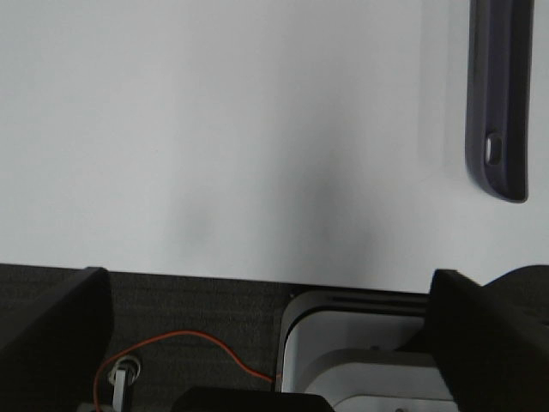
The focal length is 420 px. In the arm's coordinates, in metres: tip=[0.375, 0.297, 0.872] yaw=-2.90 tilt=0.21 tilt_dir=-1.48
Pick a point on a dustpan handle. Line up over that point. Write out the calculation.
Dustpan handle: pixel (497, 95)
Where the gripper would land: (261, 201)
Error right in the image ≈ 0.137 m
Error up in the image ≈ 0.067 m
Image right, in the arm's axes = (cos(yaw), sin(yaw)) = (cos(-2.90), sin(-2.90)) = (-0.971, -0.239)
Image up, in the arm's axes = (-sin(yaw), cos(yaw)) = (0.239, -0.971)
Move = error right · image right + error up · image up = 0.137 · (-0.971, -0.239) + 0.067 · (0.239, -0.971) = (-0.117, -0.098) m
Goal = tip + move = (0.375, 0.297) + (-0.117, -0.098) = (0.258, 0.199) m
Length of the move = √((-0.117)² + (-0.098)²) = 0.153 m
Lined up already (within 0.02 m)? 0.153 ≥ 0.02, so no
